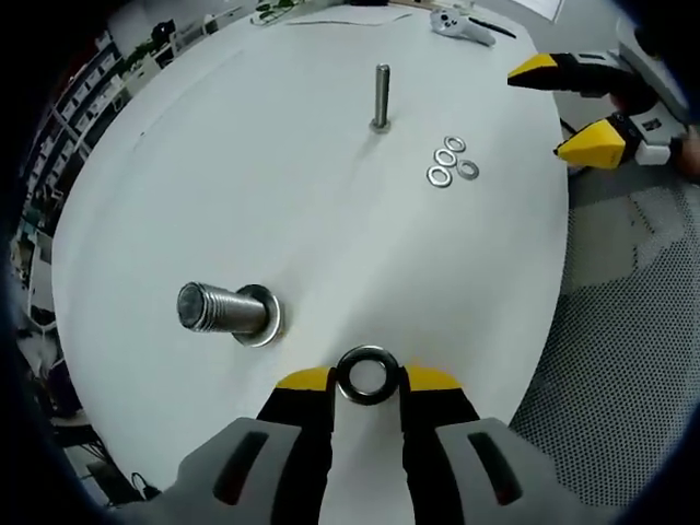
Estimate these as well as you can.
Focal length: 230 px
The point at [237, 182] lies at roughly 158 millimeters from the camera.
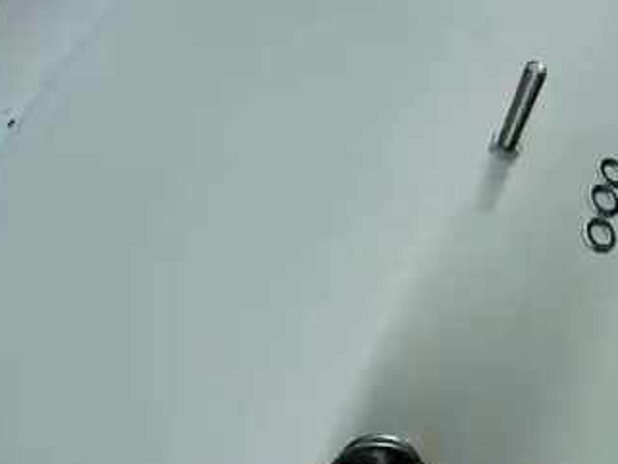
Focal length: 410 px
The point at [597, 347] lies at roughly 150 millimeters from the camera.
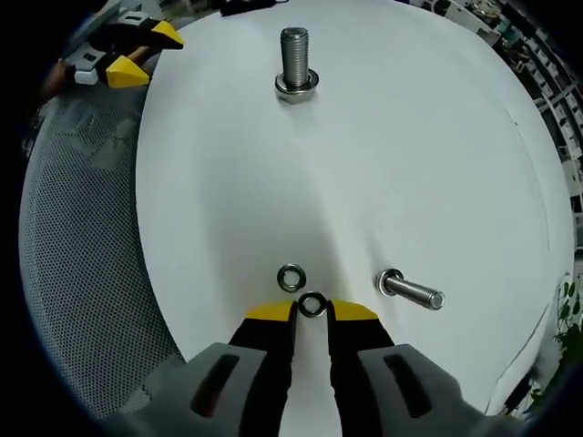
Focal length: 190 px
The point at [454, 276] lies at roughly 123 millimeters from the camera.
